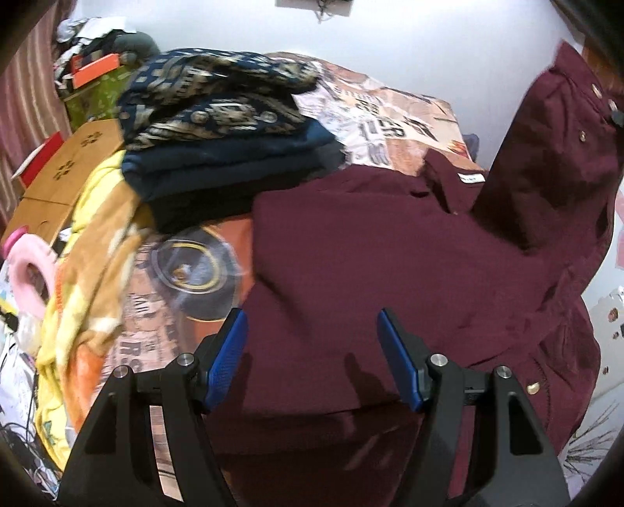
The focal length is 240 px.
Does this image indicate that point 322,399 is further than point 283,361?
No

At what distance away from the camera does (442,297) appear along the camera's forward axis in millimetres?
179

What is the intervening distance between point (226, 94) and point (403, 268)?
0.229 meters

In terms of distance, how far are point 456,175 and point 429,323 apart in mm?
228

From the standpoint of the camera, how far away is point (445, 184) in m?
0.274

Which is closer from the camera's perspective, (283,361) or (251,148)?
(283,361)

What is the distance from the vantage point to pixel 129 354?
189 millimetres

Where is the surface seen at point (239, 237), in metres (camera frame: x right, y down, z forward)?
(-0.090, -0.018, 0.284)

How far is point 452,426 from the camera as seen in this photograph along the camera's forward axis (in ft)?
0.140

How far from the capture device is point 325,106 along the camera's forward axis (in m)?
0.460

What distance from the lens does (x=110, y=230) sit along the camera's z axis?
0.224 meters

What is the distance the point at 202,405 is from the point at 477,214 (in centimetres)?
33.8

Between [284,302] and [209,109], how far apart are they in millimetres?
187

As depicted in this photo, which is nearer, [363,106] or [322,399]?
[322,399]

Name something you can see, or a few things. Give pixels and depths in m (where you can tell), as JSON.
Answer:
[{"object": "wooden lap table", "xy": [70, 164]}, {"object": "pink ring", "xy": [31, 269]}, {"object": "yellow-orange blanket", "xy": [86, 254]}, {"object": "maroon button shirt", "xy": [390, 254], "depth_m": 0.212}, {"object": "printed bedsheet", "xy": [390, 117]}]

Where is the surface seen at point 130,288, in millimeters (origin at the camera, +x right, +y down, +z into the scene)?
(-219, 44, 225)

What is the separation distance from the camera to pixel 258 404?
130 millimetres

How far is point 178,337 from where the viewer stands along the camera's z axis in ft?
0.690
